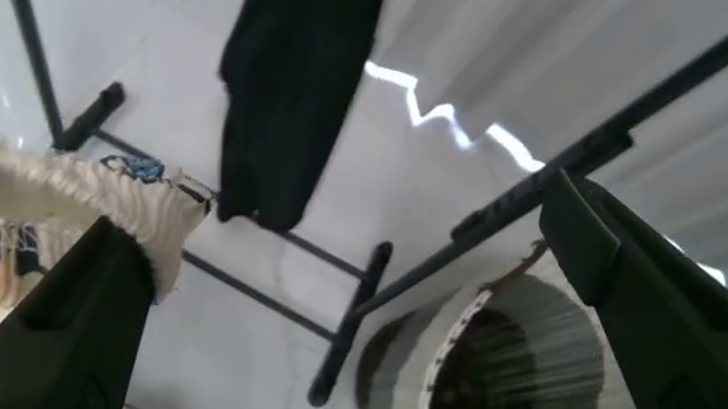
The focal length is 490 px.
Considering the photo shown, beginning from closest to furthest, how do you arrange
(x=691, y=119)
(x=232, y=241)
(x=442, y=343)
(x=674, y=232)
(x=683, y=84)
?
(x=683, y=84) → (x=442, y=343) → (x=232, y=241) → (x=691, y=119) → (x=674, y=232)

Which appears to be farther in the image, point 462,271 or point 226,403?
point 462,271

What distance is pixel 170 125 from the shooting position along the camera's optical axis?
1.121m

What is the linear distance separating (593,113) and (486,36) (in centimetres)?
37.9

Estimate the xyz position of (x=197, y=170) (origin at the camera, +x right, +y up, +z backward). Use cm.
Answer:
(-38.7, 8.0, -110.1)

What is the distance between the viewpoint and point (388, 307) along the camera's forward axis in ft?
3.735

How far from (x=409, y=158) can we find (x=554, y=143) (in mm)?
470

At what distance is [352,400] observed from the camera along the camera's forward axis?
1016mm

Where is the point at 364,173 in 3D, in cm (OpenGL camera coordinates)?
(-0.3, 8.3, -128.8)

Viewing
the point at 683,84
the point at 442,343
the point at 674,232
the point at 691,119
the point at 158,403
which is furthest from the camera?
the point at 674,232

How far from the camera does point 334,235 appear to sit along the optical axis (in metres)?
1.177

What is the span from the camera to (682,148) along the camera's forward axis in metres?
1.332

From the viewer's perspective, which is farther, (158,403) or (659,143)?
(659,143)

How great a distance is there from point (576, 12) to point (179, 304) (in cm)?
107.9

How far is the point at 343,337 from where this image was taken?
3.400 ft

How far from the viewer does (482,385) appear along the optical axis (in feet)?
3.652

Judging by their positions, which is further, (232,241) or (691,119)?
(691,119)

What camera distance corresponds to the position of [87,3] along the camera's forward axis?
116.2cm

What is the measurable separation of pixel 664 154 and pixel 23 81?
5.291ft

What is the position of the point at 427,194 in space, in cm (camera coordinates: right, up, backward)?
(16.8, 2.9, -134.4)

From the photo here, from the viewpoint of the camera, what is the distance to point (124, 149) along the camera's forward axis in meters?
1.046

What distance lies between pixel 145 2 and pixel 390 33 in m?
0.667

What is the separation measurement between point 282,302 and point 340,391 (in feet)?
0.724
